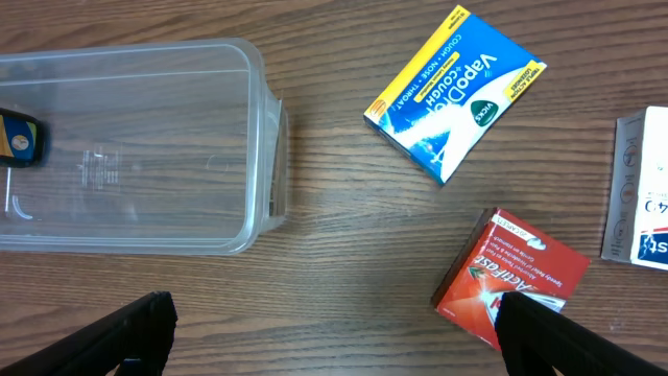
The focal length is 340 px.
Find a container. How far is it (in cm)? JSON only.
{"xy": [157, 181], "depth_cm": 31.8}
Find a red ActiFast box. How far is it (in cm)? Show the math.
Position in the image: (511, 259)
Edge pixels: (477, 335), (540, 232)
Span in pixels = √((540 - 477)² + (335 - 232)²) = 121 px
True span ≈ 8.3 cm
Depth = focal length × true span / span in pixels = 340 × 8.3 / 121 = 23.3 cm
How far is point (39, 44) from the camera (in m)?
0.354
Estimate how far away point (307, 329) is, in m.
0.286
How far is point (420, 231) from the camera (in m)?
0.276
